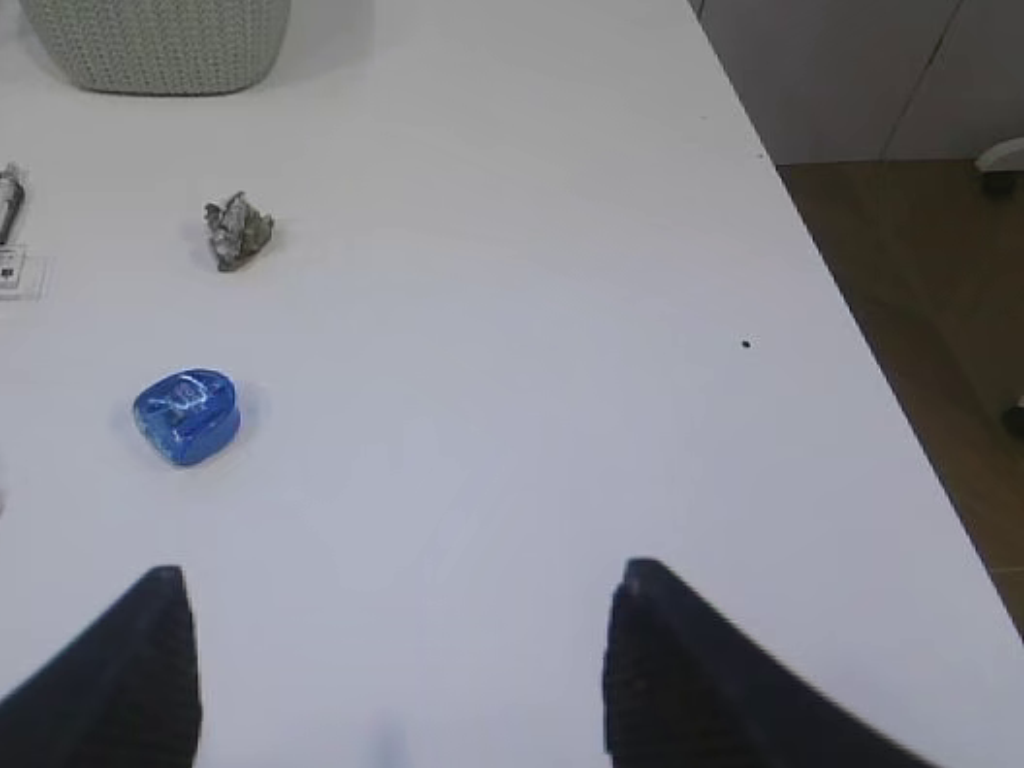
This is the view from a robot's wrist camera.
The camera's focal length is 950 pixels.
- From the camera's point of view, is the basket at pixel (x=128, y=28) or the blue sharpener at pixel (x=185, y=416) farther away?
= basket
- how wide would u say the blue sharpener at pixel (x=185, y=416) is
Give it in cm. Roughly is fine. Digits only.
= 4
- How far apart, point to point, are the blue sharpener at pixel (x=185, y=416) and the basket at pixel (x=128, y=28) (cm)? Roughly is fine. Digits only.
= 25
